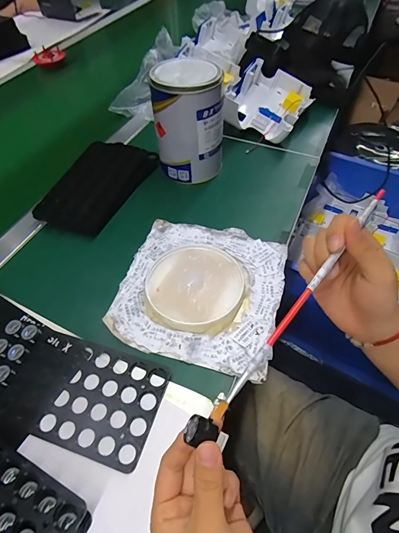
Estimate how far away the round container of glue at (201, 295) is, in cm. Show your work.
Opposite edges: (144, 290), (245, 290)
Real size ≈ 12.6 cm
Size in the image = 245 − 144 = 101 px
Focal length ≈ 330 px
Depth = focal length × real size ÷ size in the image = 330 × 12.6 ÷ 101 = 41.2 cm
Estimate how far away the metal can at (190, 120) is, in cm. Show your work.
Opposite edges: (186, 57), (186, 184)
Real size ≈ 20.3 cm
Size in the image = 184 − 57 = 127 px
Depth = focal length × real size ÷ size in the image = 330 × 20.3 ÷ 127 = 52.7 cm
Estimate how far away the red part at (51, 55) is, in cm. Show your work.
Opposite edges: (32, 58), (65, 56)
Real size ≈ 8.8 cm
Size in the image = √((65 − 32)² + (58 − 56)²) = 33 px
Depth = focal length × real size ÷ size in the image = 330 × 8.8 ÷ 33 = 88.0 cm
